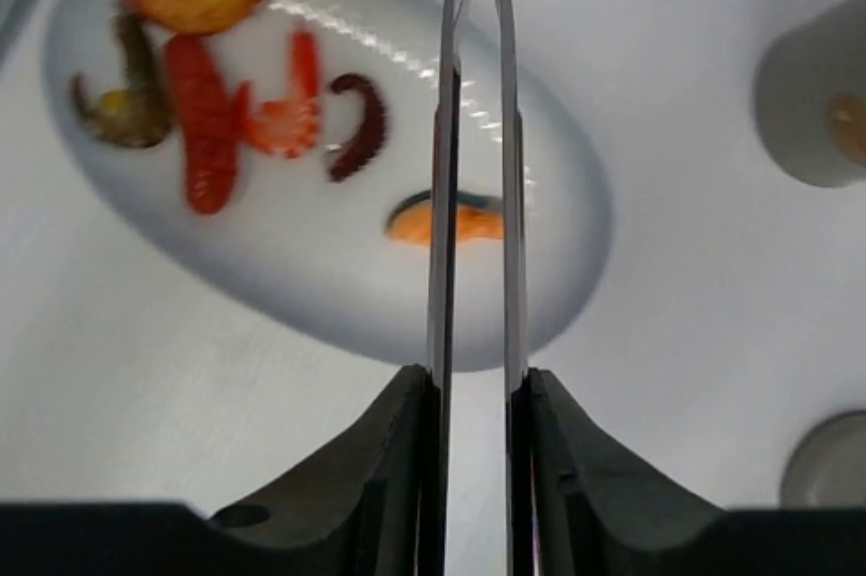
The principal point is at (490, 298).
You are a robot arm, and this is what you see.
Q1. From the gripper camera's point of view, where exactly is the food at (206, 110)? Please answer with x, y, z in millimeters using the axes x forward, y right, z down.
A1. (363, -148, -98)

